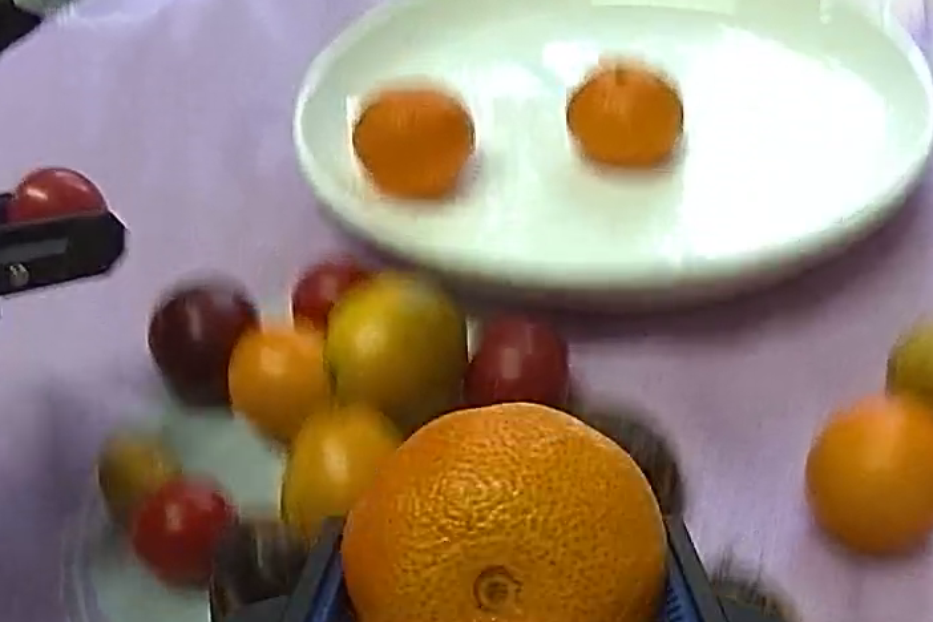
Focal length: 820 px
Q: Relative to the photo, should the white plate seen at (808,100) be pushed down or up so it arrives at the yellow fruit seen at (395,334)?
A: down
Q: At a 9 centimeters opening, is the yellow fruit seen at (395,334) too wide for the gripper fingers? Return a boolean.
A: False
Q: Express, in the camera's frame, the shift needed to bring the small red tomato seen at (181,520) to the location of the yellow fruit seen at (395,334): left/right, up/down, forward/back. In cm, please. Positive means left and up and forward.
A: [-5.7, 4.9, 0.9]
